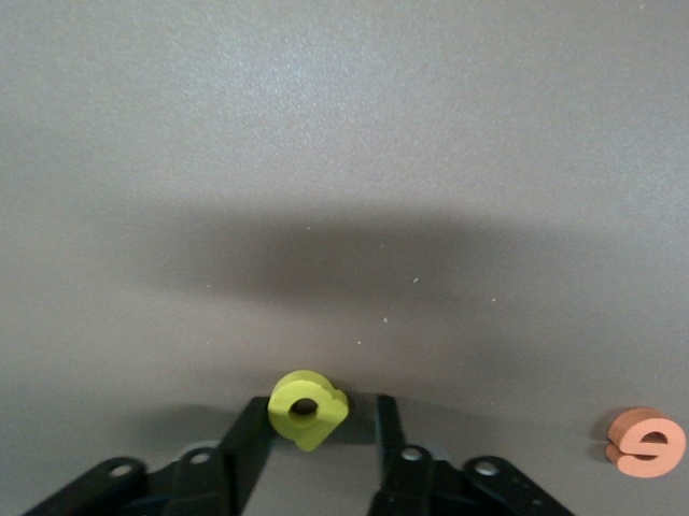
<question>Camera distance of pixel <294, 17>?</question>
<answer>About 12.5 cm.</answer>
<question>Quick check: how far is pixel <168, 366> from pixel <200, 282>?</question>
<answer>About 3.4 cm.</answer>
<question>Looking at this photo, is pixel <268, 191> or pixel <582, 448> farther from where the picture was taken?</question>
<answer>Pixel <582, 448>.</answer>
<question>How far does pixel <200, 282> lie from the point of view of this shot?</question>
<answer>About 14.3 cm.</answer>
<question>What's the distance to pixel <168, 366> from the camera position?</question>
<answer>About 14.9 cm.</answer>
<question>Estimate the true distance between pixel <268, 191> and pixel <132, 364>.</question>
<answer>About 8.0 cm.</answer>
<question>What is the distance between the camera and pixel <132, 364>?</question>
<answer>About 14.9 cm.</answer>
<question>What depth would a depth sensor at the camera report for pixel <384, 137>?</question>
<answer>About 13.4 cm.</answer>
